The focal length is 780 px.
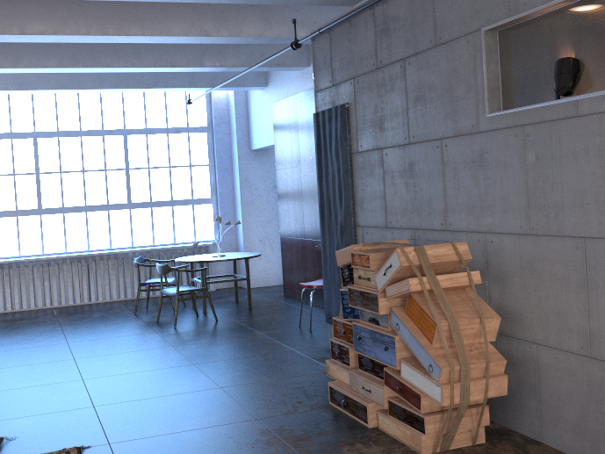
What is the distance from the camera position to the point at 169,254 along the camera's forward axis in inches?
542

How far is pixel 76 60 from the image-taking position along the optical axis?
9947 millimetres

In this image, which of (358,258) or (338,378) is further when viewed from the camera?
(338,378)

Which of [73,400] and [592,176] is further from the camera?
[73,400]

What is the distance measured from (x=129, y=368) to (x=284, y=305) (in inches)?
160

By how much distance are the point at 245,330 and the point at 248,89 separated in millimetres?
4872

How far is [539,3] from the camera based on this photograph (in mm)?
4694

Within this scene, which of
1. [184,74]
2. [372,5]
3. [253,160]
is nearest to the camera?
[372,5]

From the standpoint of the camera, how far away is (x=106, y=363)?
8300 mm

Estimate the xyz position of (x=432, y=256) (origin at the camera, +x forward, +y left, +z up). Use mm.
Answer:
(5040, -840, -192)

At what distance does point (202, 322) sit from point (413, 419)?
19.4 feet

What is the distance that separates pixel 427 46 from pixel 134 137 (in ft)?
29.0

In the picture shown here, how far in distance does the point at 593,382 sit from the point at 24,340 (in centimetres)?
765

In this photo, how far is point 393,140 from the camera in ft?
21.6

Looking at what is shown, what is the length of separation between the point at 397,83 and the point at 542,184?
6.62 feet

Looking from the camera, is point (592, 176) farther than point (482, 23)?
No

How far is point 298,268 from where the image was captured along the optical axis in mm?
12030

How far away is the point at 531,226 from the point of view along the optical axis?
4937mm

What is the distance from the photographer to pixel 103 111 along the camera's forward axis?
13.6 m

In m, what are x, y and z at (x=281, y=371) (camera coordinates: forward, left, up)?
(7.45, 0.20, -1.37)

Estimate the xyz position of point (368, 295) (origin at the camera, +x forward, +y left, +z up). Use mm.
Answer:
(5448, -460, -477)

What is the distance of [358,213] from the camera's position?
7.37 m

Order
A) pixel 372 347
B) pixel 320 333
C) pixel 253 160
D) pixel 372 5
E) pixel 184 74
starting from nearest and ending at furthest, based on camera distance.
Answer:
pixel 372 347 < pixel 372 5 < pixel 320 333 < pixel 184 74 < pixel 253 160
